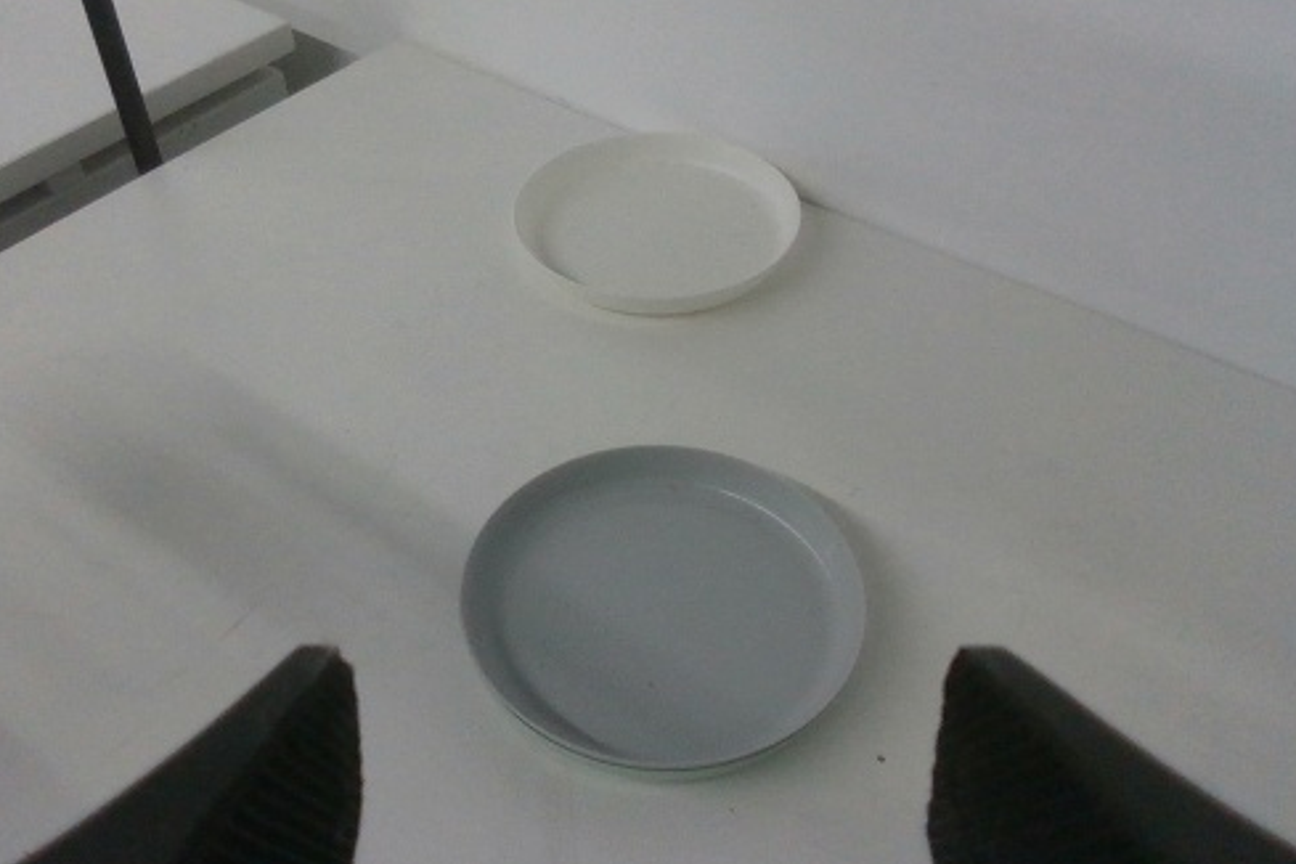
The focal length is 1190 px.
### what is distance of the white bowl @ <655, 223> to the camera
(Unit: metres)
0.767m.

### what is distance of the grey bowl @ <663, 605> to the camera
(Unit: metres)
0.560m.

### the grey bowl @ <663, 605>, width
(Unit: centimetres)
18.3cm.

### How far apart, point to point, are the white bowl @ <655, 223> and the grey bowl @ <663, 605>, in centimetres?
29.6cm.

